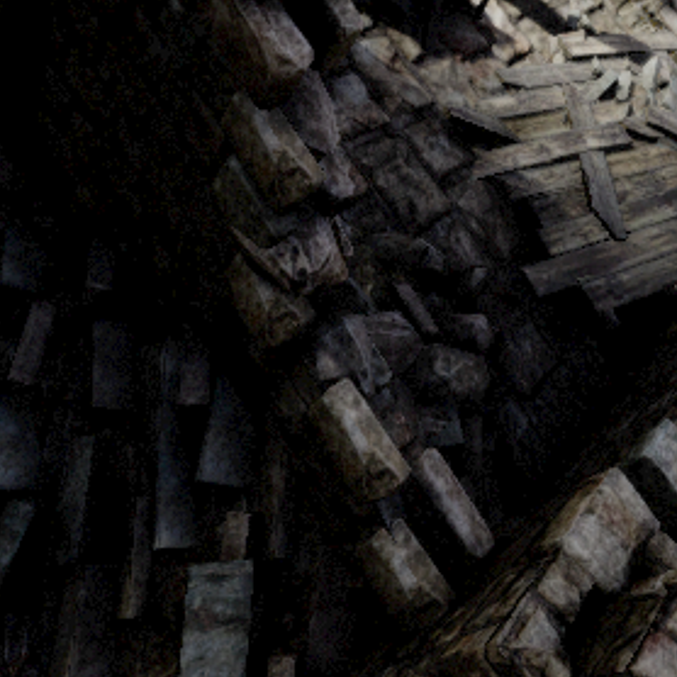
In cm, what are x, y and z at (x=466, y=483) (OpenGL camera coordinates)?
(104, -107, -631)

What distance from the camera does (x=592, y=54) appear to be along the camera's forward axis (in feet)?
33.2

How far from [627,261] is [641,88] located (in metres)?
3.25

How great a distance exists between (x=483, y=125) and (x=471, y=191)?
0.92 m

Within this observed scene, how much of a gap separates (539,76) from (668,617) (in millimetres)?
7588

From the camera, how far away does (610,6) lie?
11.7 meters

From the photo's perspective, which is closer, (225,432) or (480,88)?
(225,432)

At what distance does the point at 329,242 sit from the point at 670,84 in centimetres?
781

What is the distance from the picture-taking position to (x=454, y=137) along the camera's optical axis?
8761mm

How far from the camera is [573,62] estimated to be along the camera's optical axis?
10052 mm

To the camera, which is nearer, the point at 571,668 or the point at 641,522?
the point at 571,668

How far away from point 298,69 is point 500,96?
20.6 ft

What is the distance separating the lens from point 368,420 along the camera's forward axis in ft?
15.7

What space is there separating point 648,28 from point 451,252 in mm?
6605

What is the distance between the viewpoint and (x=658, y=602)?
404 cm

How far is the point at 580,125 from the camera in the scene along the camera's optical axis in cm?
937

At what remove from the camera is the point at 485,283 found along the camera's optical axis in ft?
26.6

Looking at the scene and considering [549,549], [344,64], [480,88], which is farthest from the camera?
[480,88]

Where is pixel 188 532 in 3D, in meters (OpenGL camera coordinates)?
(-0.81, -1.07, -5.24)

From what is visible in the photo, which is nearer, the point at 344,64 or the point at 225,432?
the point at 225,432

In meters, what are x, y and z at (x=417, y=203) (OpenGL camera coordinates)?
(0.85, 1.43, -8.09)

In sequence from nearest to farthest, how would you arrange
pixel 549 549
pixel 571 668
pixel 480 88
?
pixel 571 668 < pixel 549 549 < pixel 480 88

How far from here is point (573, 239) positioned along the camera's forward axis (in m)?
8.50
